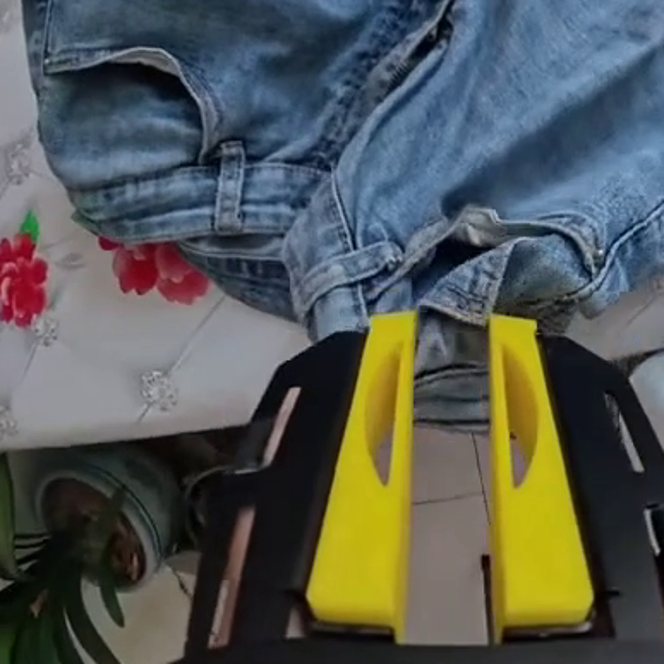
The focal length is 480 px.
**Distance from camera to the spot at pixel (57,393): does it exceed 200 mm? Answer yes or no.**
Yes.

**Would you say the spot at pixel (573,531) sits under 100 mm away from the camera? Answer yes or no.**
Yes.

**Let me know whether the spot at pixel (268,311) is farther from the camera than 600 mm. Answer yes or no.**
No.

